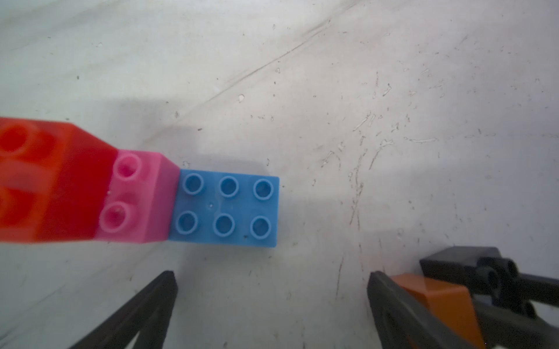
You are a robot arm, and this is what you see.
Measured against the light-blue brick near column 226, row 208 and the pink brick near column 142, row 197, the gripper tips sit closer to the light-blue brick.
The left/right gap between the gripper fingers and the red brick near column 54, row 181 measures six centimetres to the left.
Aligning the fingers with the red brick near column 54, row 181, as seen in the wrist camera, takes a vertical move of six centimetres up.
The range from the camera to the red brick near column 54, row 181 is five centimetres.
